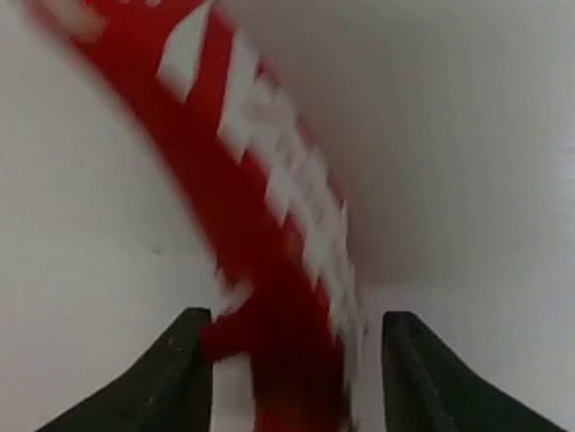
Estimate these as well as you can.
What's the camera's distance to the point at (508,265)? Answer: 0.152 m
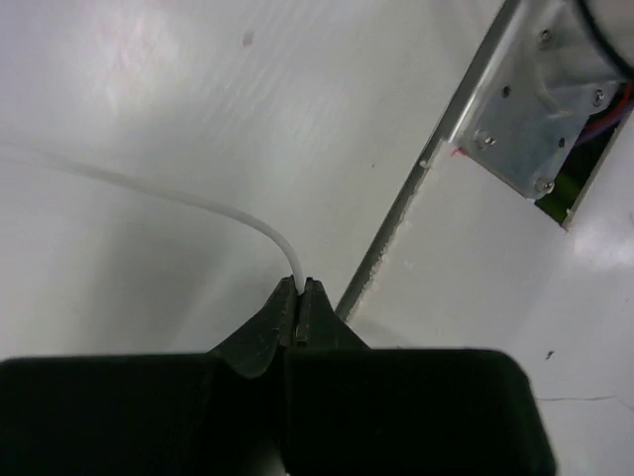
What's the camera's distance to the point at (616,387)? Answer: 0.364 m
